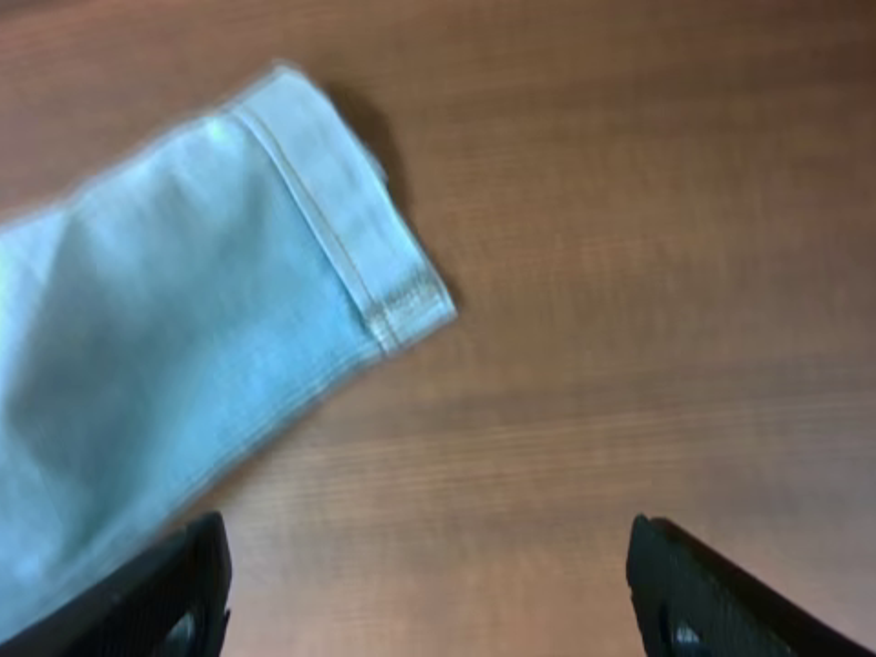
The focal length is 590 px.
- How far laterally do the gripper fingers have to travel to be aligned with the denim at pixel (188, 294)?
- Left: 4.0 inches
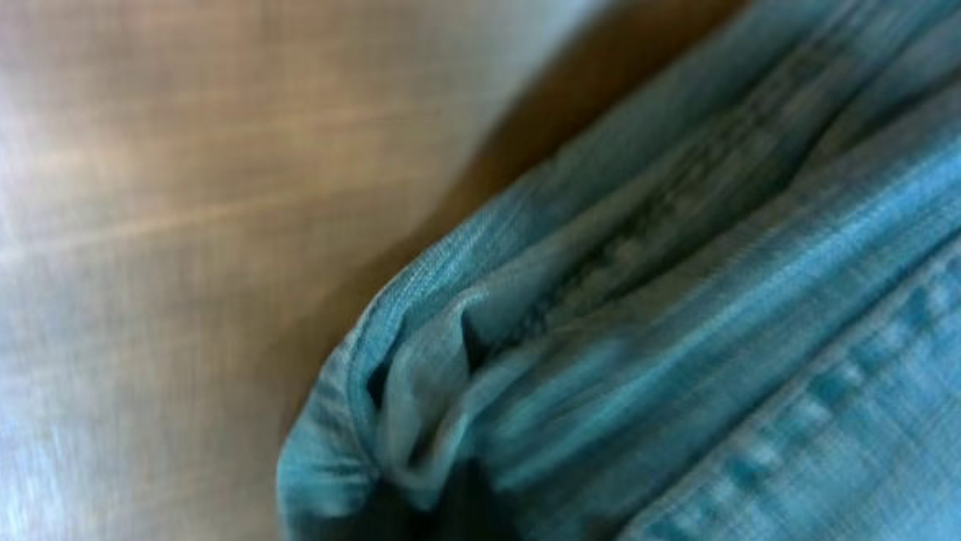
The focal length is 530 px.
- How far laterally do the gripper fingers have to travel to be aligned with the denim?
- Right: 2.7 inches
